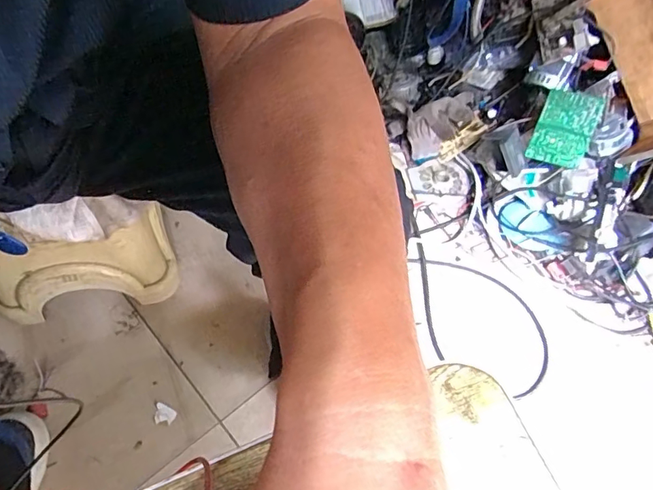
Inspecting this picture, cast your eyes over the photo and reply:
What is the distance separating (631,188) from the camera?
0.948m

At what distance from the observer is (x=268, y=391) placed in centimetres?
74.3

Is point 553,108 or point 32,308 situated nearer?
point 32,308

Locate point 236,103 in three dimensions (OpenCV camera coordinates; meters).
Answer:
(-0.047, -0.070, 0.249)

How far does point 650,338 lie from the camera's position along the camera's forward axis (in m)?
0.862

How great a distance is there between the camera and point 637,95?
91.7cm

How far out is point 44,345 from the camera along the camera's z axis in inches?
29.67

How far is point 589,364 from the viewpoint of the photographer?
35.67 inches

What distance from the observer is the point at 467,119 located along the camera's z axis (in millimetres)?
992

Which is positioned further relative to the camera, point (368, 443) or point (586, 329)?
point (586, 329)

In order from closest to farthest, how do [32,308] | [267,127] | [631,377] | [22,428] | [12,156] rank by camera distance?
[267,127], [12,156], [22,428], [32,308], [631,377]

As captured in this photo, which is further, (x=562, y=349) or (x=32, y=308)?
(x=562, y=349)

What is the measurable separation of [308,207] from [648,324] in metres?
0.925

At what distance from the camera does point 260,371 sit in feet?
2.491

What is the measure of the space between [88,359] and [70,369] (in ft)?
0.099

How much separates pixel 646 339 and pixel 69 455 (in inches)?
39.06

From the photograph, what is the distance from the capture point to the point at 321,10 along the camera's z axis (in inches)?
10.36

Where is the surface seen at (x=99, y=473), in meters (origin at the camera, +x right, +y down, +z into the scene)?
(-0.336, 0.339, 0.655)

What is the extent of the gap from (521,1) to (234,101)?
2.821 ft

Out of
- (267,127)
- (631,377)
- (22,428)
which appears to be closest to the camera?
(267,127)

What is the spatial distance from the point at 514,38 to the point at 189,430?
939 millimetres

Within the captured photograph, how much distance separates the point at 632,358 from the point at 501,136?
0.474 m

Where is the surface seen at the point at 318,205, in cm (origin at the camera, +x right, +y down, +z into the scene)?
(-0.4, -1.3, 17.4)
